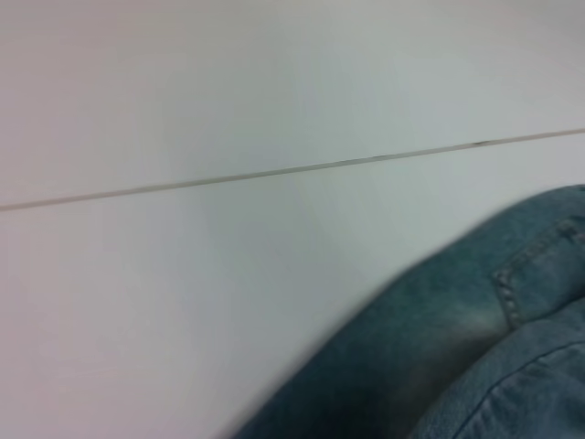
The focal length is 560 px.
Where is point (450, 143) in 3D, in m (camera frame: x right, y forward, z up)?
(0.130, 0.442, 0.064)

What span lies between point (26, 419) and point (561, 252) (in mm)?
343

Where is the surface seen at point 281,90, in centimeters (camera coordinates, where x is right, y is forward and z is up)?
(-0.4, 41.7, 10.0)

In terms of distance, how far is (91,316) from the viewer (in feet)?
0.860

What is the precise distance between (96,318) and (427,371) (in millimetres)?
169

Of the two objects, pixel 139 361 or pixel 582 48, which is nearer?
pixel 139 361

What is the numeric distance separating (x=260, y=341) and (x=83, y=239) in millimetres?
105

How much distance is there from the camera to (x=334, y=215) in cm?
35.2

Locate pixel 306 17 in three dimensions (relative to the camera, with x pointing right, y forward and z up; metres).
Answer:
(0.018, 0.492, 0.181)

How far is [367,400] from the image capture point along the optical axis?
0.274 m

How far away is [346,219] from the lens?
1.160 ft

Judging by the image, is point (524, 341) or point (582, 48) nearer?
point (524, 341)

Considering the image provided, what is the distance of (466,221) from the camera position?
0.388 meters

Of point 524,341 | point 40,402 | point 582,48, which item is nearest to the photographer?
point 40,402

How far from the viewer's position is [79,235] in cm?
28.8

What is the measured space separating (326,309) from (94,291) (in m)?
0.120

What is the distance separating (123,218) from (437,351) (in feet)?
0.606

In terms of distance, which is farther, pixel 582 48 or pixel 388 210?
pixel 582 48

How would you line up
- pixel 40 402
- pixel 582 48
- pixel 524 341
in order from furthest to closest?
1. pixel 582 48
2. pixel 524 341
3. pixel 40 402

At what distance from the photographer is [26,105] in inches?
13.07

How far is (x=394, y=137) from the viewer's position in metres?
0.423

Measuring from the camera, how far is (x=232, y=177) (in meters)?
0.345

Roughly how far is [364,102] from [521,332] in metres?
0.209
